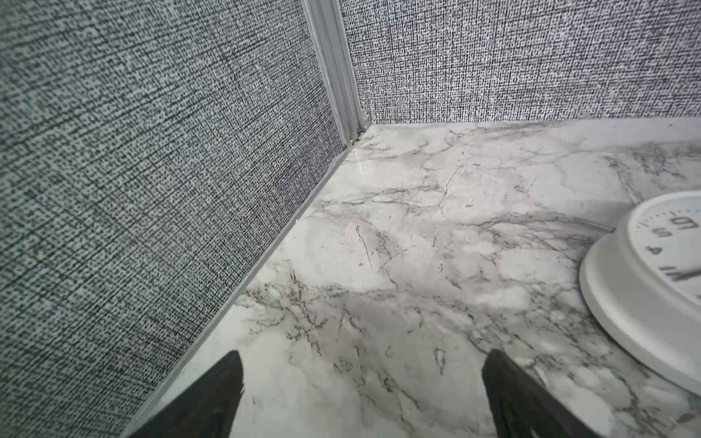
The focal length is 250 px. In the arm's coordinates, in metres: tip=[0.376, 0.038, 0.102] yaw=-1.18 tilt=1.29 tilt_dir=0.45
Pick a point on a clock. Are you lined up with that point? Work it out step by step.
Clock: pixel (641, 265)
Going straight down, the gripper lands at: (392, 424)
Gap right in the image ≈ 0.156 m
Gap up in the image ≈ 0.051 m
Image right, in the arm's axes = (cos(yaw), sin(yaw)) = (cos(-1.18), sin(-1.18)) = (0.381, -0.925)
Image up, in the arm's axes = (-sin(yaw), cos(yaw)) = (0.925, 0.381)
Move = gap right × image right + gap up × image up = 0.156 × (0.381, -0.925) + 0.051 × (0.925, 0.381) = (0.107, -0.125) m
Target = tip + move = (0.376, 0.038) + (0.107, -0.125) = (0.483, -0.087) m
Length of the move = √(0.107² + (-0.125)²) = 0.165 m
Lined up (within 0.02 m)? 0.165 ≥ 0.02, so no
